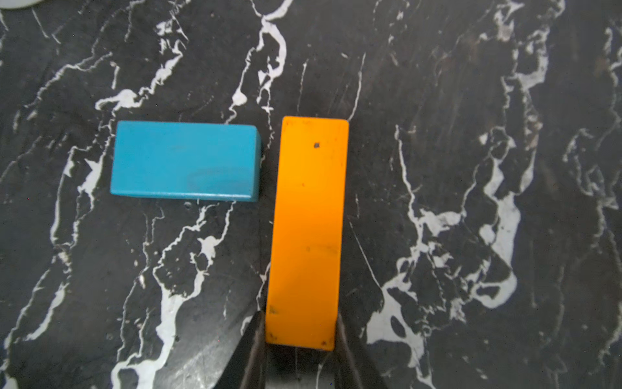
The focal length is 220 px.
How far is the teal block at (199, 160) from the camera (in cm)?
9.0
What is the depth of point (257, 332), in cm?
7.8
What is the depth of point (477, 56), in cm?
11.3
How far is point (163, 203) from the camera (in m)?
0.10
